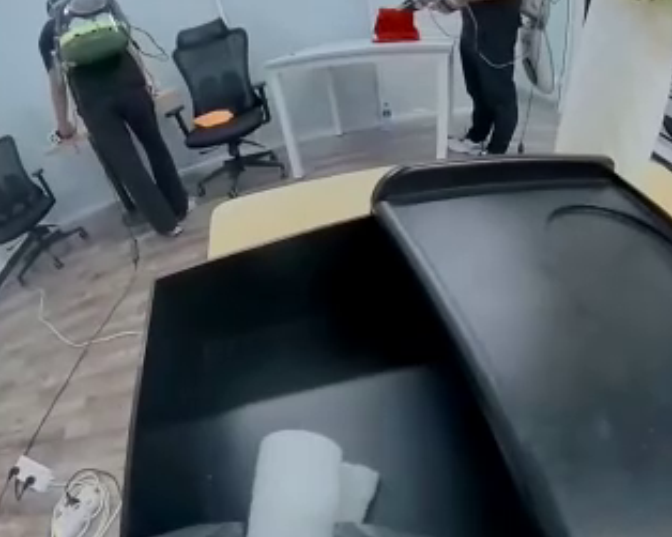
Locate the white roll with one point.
292,491
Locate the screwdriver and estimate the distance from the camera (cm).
This photo doesn't show any screwdriver.
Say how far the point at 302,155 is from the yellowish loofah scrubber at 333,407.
I don't see the yellowish loofah scrubber anywhere in the frame.
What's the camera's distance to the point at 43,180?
Close to 187.2 cm.
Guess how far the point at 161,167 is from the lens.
I'd say 174.9 cm.
